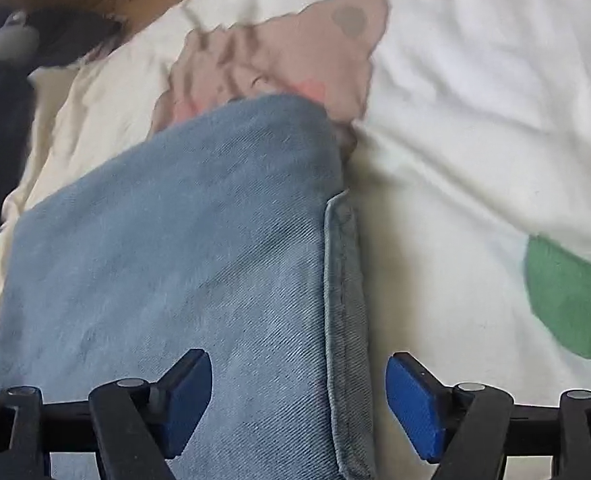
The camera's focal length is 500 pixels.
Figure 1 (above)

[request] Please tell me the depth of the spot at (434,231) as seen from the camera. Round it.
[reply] 22 cm.
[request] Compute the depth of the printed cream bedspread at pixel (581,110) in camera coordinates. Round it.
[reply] 19 cm.
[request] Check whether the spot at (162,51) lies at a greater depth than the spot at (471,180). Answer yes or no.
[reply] Yes.
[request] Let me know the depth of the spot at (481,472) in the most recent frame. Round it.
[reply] 6 cm.
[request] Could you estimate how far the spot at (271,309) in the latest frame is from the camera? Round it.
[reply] 20 cm.
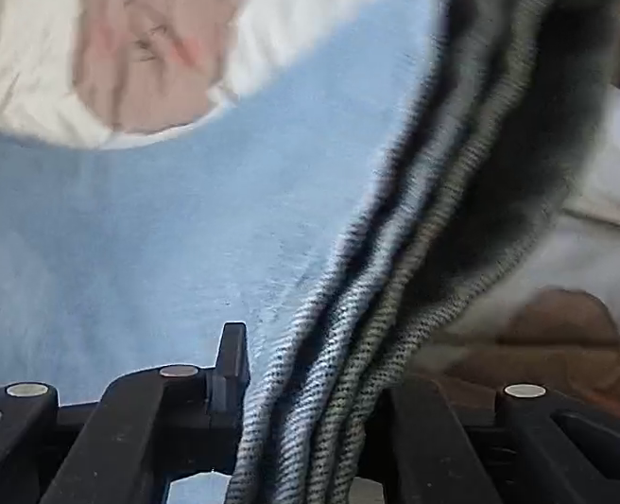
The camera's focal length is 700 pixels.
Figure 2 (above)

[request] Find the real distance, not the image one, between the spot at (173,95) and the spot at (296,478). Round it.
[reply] 56 cm.
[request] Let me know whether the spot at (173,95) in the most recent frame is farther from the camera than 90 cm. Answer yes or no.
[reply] No.
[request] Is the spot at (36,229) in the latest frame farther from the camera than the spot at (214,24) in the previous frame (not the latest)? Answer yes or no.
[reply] Yes.
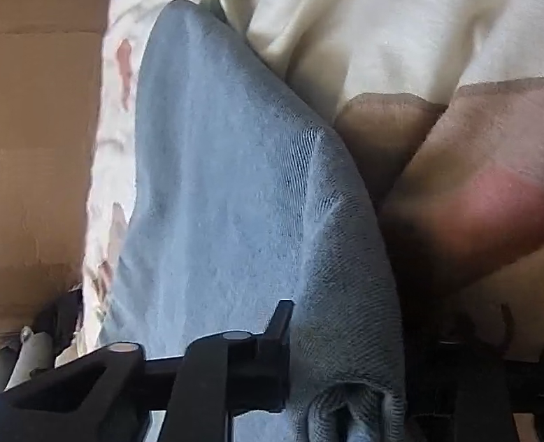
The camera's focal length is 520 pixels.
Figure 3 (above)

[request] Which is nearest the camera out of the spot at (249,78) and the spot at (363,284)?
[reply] The spot at (363,284).
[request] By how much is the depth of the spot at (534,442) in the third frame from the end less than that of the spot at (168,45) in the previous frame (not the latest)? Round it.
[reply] 54 cm.
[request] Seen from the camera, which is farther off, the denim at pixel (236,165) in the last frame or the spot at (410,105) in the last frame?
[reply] The denim at pixel (236,165) in the last frame.
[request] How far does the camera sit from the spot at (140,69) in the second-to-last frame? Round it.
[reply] 63 cm.
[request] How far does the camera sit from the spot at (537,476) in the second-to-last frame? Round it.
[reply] 8 cm.
